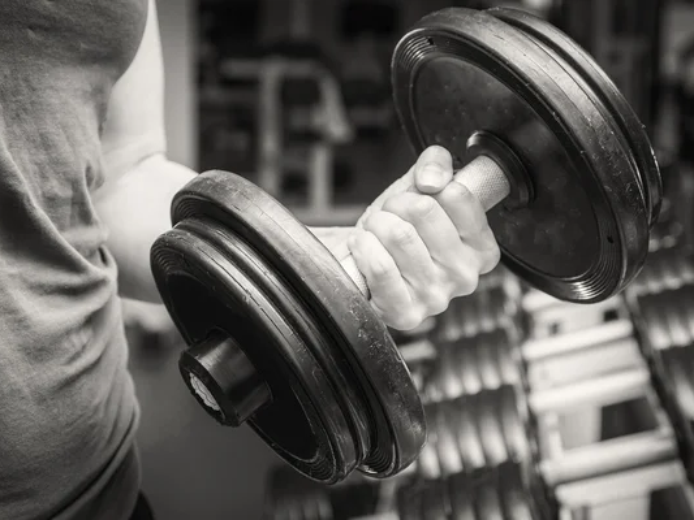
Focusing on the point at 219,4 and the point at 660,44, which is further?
the point at 219,4

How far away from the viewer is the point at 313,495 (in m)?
1.51

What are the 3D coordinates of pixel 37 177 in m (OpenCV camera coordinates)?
(-0.23, -0.06, 0.60)

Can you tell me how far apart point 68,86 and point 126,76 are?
0.47ft

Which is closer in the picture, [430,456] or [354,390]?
[354,390]

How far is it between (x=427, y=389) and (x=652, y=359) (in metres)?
0.44

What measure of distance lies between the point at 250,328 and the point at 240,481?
1.88m

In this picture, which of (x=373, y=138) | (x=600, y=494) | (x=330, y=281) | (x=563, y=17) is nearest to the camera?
(x=330, y=281)

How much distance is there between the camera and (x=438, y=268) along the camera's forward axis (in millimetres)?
630

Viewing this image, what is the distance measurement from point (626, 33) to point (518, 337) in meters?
2.72

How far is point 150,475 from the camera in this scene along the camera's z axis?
2.40 meters

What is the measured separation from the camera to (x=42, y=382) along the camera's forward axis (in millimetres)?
601

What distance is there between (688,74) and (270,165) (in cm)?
235

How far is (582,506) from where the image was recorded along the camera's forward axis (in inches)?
50.9

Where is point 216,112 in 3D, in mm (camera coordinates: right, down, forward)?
(-869, -986, 5481)

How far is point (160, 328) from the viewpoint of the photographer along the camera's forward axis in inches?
135

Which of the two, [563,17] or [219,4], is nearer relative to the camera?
[563,17]

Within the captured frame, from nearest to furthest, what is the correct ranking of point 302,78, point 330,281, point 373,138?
point 330,281 < point 302,78 < point 373,138

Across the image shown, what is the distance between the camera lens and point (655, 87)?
12.8 feet

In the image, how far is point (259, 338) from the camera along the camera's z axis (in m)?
0.60

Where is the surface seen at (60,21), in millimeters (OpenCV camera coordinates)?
(-207, -173, 592)

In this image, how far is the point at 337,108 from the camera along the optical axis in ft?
15.8

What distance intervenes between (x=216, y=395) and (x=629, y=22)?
3947mm
